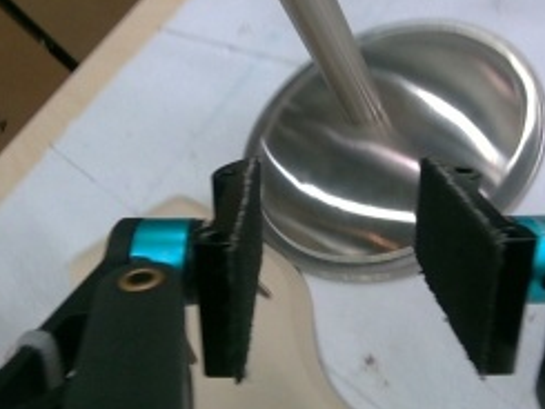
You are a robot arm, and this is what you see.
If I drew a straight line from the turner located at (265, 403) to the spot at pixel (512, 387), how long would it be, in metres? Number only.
0.090
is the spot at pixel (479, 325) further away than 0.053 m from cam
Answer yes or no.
Yes
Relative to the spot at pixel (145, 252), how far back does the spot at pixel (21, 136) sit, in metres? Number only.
0.367
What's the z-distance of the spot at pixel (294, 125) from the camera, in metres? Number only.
0.246
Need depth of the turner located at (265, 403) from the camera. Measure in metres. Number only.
0.193
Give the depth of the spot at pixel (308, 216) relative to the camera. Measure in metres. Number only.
0.220
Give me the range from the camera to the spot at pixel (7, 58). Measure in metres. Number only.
1.590
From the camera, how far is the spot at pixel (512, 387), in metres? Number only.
0.155
